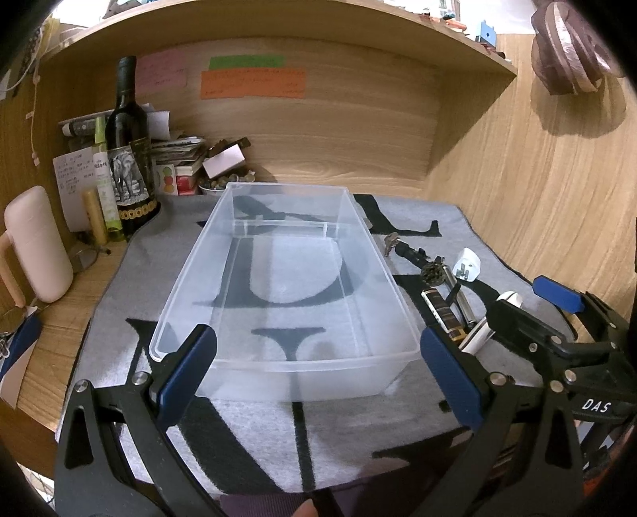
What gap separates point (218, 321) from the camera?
215 millimetres

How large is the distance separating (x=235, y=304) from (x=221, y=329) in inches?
1.36

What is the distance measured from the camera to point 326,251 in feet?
1.083

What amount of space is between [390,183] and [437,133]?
0.179m

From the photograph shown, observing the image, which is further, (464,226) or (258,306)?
(464,226)

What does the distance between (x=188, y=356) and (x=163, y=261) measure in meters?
0.250

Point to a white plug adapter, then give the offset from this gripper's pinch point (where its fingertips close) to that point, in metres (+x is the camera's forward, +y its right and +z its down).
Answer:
(468, 265), offset (0.166, 0.211, -0.023)

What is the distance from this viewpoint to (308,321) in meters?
0.230

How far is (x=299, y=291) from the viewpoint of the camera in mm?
263

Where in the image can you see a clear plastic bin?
(191, 271)

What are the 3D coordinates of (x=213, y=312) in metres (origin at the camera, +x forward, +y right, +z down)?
(0.222, -0.104, 0.056)

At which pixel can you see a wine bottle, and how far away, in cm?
(129, 151), 23.1 cm

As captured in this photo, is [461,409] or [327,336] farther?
[327,336]

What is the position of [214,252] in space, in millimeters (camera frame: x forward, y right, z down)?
(237, -107, -5)

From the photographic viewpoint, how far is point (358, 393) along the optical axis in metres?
0.162

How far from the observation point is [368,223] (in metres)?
0.409

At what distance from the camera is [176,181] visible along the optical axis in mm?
349

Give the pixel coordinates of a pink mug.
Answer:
[36, 247]

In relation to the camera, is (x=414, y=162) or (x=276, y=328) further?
(x=414, y=162)

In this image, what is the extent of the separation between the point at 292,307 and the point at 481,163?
0.432 m

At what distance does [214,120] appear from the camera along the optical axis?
1.299 feet
